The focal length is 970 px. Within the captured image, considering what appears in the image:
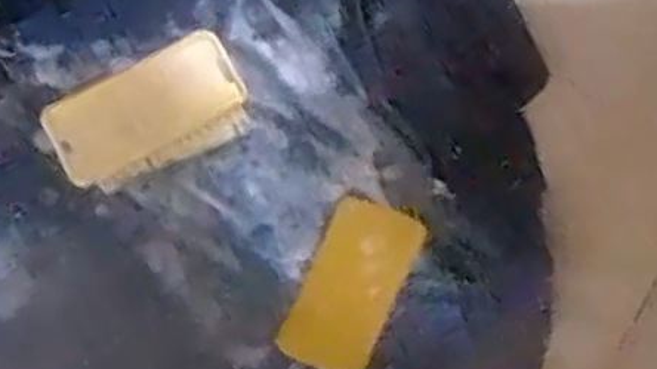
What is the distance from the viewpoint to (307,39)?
0.591m

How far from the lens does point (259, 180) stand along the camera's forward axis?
0.573 metres

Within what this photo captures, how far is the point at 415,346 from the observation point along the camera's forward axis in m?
0.543

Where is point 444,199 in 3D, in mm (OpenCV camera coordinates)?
(67, 9, 557)

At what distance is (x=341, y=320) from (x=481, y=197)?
10.8 centimetres

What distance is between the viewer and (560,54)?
595 millimetres

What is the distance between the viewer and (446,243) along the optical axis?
0.551 metres

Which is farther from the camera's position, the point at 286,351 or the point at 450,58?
the point at 450,58

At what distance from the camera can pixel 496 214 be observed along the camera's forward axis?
55.4cm

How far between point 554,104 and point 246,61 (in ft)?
0.612

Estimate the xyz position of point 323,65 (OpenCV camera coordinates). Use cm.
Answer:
(-0.3, -7.1, 58.8)

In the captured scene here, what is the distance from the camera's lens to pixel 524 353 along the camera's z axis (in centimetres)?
54.4

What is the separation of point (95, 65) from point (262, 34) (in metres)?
0.100

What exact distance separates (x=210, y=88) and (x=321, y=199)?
0.090 metres

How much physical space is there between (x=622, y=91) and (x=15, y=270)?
373 millimetres

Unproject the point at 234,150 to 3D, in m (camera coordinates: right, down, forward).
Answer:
(-0.055, -0.020, 0.577)

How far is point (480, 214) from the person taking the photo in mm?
555

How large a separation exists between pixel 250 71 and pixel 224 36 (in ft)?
0.087

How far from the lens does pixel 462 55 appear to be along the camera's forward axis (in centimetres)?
59.4
